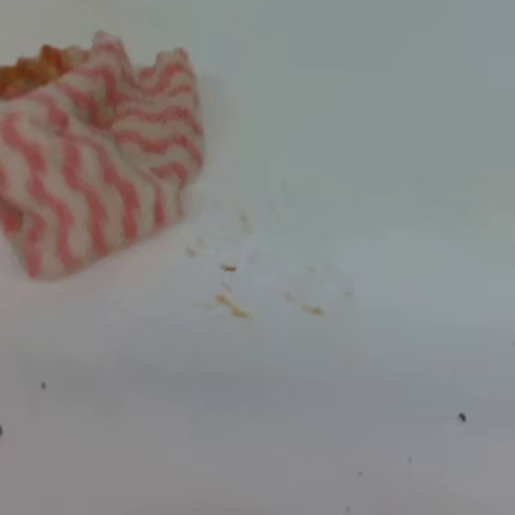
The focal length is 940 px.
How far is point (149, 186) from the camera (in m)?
0.344
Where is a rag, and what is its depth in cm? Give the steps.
Location: (85, 150)
Edges: (54, 77), (132, 243)
Span in the image = √((132 - 54)² + (243 - 77)²) = 183 px
Real span ≈ 7.0 cm
Depth = focal length × real span / span in the image = 940 × 7.0 / 183 = 36.0 cm
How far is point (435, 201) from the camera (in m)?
0.389
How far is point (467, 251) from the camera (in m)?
0.370
